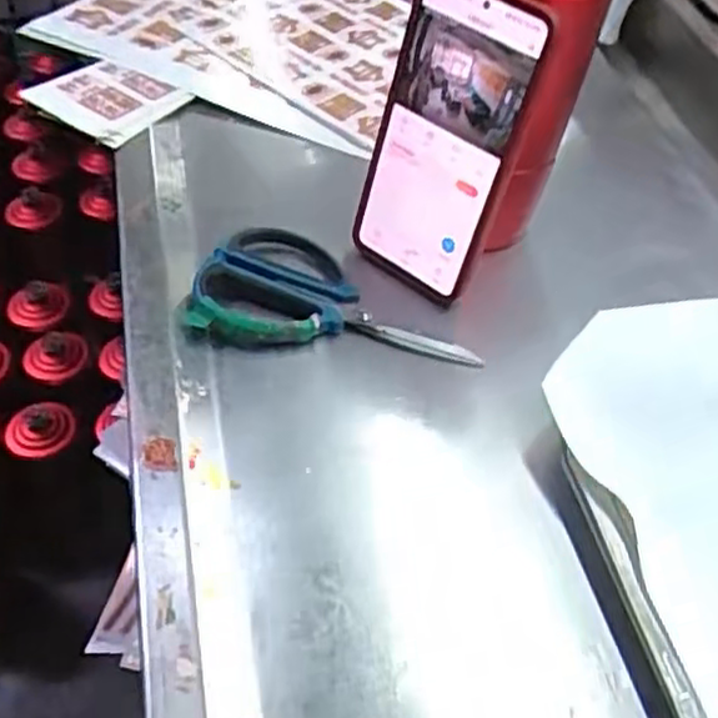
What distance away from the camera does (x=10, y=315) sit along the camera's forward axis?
3.441 feet

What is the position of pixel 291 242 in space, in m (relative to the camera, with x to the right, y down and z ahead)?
(-0.041, -0.070, 0.509)

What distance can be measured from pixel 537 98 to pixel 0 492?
2.661ft

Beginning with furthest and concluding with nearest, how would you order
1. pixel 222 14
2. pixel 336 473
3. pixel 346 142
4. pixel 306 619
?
pixel 222 14, pixel 346 142, pixel 336 473, pixel 306 619

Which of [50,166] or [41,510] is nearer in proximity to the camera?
[41,510]

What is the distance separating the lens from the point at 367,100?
0.653m

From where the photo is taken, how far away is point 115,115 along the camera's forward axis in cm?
59.6

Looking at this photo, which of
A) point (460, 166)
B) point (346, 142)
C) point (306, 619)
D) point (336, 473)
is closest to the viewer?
point (306, 619)

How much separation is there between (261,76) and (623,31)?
0.374 metres

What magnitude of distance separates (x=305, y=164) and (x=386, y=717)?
0.404 metres

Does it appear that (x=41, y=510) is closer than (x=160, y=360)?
No

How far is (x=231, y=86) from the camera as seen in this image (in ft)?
2.101

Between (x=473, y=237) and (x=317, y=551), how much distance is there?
19.8 centimetres

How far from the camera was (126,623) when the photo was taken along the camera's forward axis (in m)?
0.605

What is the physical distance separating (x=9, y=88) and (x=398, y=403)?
1.232 m

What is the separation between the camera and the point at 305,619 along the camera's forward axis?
358mm

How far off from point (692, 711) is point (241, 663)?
0.599 feet

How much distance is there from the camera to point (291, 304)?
1.562ft

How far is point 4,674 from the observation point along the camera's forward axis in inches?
35.95

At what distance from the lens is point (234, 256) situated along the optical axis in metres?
0.496

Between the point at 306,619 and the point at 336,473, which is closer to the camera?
the point at 306,619

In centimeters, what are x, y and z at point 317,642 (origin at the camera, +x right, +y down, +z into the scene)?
(-1.8, 12.0, 35.1)

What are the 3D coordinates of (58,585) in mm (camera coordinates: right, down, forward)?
(-362, 272, 996)
